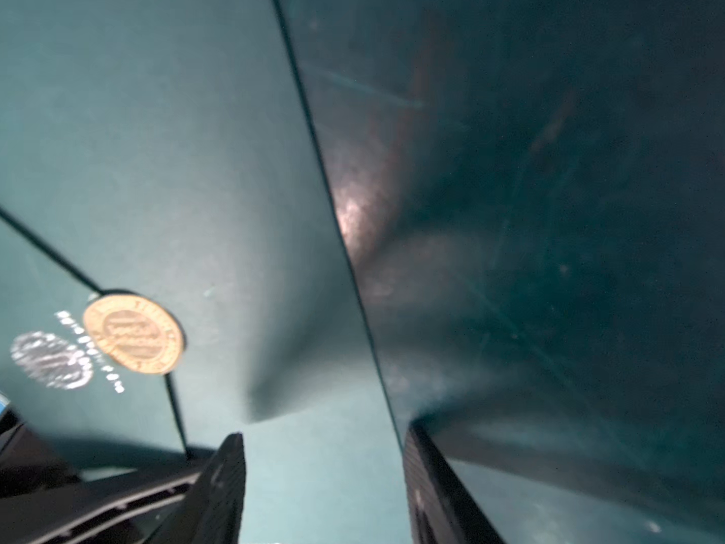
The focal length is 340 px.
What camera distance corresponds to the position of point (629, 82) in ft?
0.139

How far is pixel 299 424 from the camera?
10.8 centimetres

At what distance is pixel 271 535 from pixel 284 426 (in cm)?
9.2

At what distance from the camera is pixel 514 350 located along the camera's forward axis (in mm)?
69

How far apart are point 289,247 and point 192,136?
28mm

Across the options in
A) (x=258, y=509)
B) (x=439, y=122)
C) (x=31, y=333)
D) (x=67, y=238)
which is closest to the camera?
(x=439, y=122)

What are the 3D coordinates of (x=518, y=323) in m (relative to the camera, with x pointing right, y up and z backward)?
(0.027, -0.008, -0.066)

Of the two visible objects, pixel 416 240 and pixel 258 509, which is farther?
pixel 258 509

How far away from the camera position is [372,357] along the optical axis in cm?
8.4

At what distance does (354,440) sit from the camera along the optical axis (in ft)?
0.347

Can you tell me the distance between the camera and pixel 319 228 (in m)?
0.068

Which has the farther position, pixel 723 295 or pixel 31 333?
pixel 31 333

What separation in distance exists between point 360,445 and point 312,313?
0.049 metres

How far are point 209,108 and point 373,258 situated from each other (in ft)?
0.130

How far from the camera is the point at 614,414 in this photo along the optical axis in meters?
0.069

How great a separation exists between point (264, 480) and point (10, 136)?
13.2 cm

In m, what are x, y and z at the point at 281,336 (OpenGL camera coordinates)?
(-0.021, -0.015, -0.087)

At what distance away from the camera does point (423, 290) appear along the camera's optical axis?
0.224 feet

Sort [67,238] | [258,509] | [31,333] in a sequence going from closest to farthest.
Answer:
1. [67,238]
2. [31,333]
3. [258,509]

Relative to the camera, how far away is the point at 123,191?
0.225ft

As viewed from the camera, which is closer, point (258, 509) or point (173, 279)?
point (173, 279)

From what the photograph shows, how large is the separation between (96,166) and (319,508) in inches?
5.44

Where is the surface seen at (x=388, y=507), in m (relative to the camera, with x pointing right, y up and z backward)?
(0.008, -0.076, -0.123)
